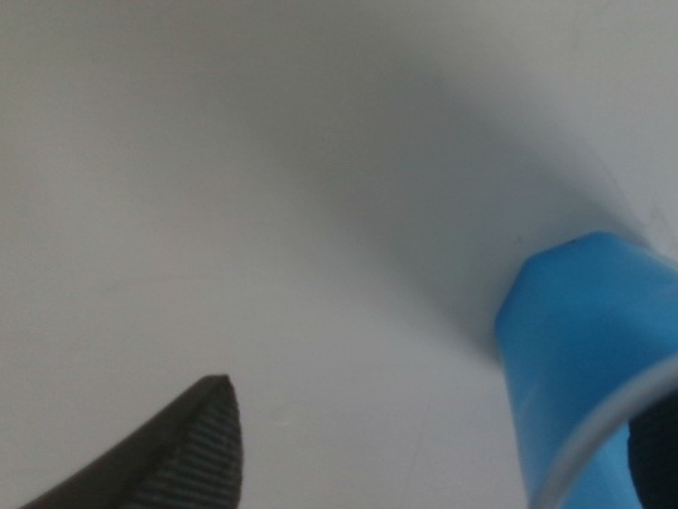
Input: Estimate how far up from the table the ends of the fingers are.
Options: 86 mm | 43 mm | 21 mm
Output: 43 mm
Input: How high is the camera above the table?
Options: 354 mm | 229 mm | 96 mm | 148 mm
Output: 148 mm
